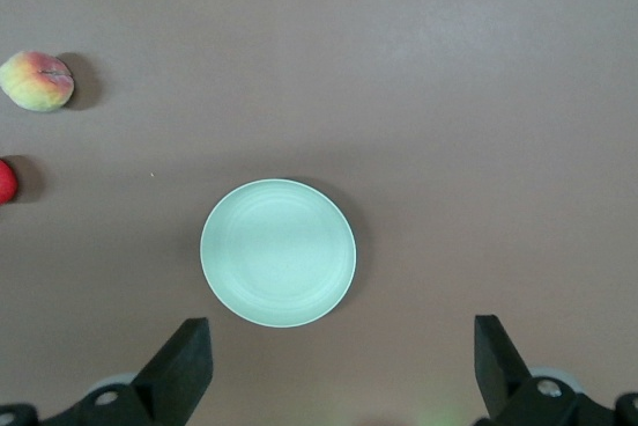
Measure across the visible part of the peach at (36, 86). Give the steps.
Physical span ≈ 7.5 cm
Edge pixels: (36, 52), (36, 111)
Span in pixels = 111 - 52 = 59 px
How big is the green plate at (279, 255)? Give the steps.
Physical span ≈ 22.2 cm
Edge pixels: (201, 253), (355, 253)
Span in pixels = 355 - 201 = 154 px
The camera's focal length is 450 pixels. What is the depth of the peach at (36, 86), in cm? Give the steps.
Depth = focal length * physical span / span in pixels = 450 * 7.5 / 59 = 57.2 cm
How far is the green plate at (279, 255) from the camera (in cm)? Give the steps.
Depth = focal length * physical span / span in pixels = 450 * 22.2 / 154 = 64.9 cm
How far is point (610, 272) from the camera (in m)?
0.662
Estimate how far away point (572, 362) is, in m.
0.689
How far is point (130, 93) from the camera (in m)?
0.626
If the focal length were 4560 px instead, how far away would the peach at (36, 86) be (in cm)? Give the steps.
Depth = focal length * physical span / span in pixels = 4560 * 7.5 / 59 = 579.7 cm
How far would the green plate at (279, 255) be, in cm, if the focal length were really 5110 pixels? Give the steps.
Depth = focal length * physical span / span in pixels = 5110 * 22.2 / 154 = 736.6 cm
